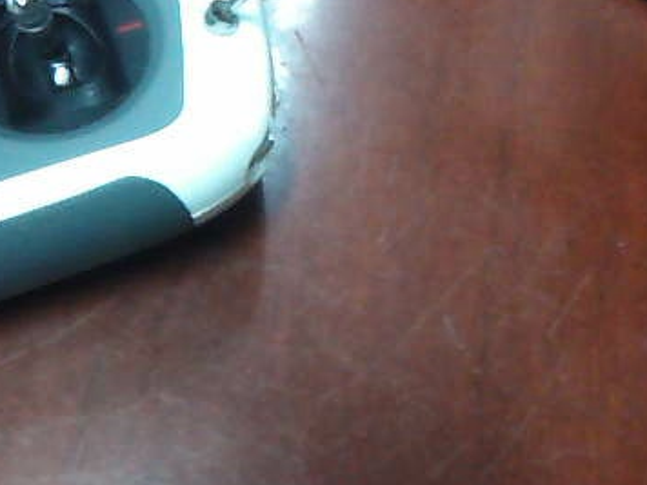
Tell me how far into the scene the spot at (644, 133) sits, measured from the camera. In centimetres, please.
Approximately 27.7 cm
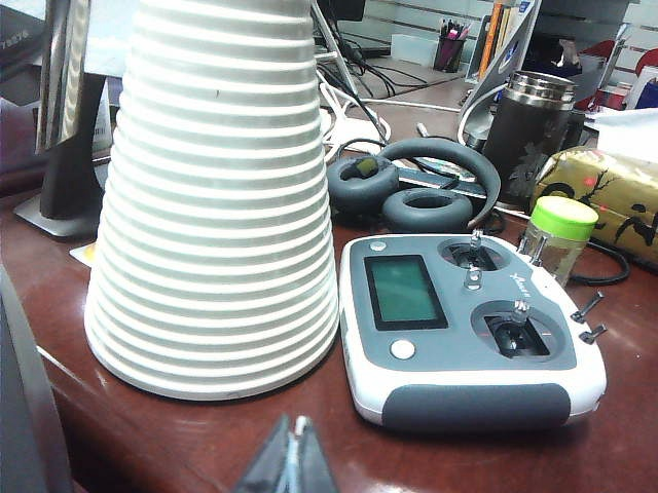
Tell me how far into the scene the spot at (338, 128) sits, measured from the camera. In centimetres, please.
Approximately 78.4 cm
